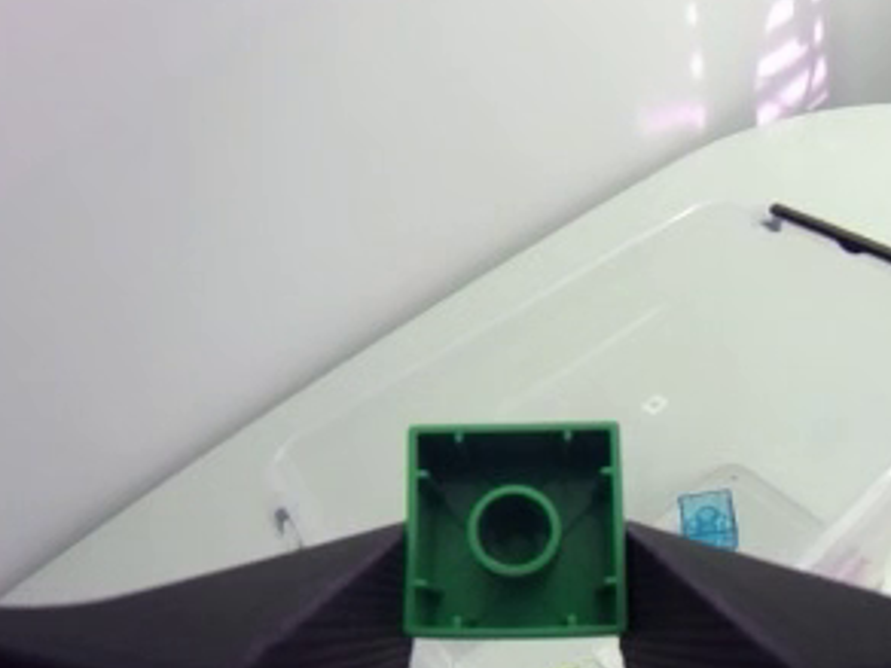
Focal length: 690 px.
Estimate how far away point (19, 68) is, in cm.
37.0
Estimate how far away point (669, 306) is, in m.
0.358
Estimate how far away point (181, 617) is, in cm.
5.5
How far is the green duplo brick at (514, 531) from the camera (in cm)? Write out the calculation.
Real size ≈ 3.3 cm
Edges: (514, 425), (514, 635)
Size in pixels = 635 - 425 = 210 px
Depth = focal length * real size / size in pixels = 690 * 3.3 / 210 = 10.8 cm
